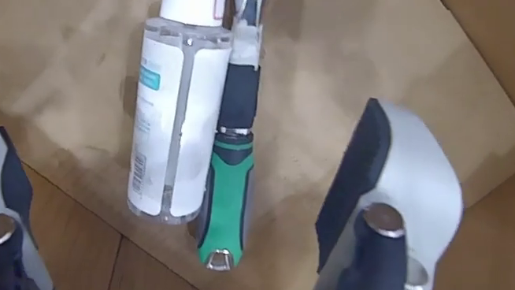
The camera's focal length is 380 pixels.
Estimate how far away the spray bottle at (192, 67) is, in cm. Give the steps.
True size: about 3.7 cm
Opposite edges: (141, 61), (226, 71)
Size in the image = sqrt((226 - 141)^2 + (71 - 61)^2) = 86 px
Distance = focal length * true size / size in the image = 380 * 3.7 / 86 = 16.3 cm
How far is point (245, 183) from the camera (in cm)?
20.1
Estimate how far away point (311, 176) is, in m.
0.224
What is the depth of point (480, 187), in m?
0.228
